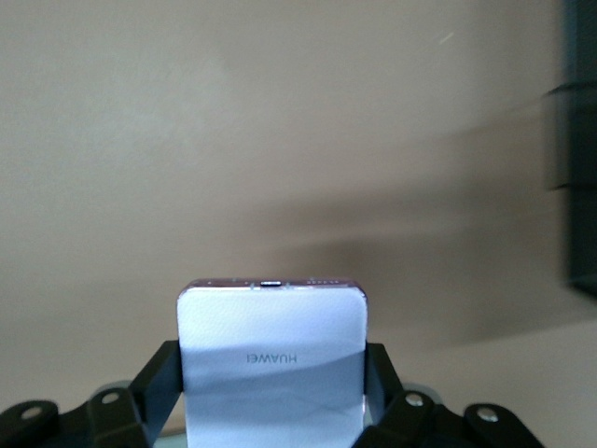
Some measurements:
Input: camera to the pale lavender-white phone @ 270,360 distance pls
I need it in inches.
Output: ~5.9 in.
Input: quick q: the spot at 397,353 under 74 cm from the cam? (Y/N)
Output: Y.
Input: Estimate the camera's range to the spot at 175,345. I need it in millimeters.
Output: ~147 mm.
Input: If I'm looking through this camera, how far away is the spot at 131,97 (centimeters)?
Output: ~30.0 cm.
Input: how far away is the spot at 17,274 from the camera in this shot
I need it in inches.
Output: ~12.7 in.
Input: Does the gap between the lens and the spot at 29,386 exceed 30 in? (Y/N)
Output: N.
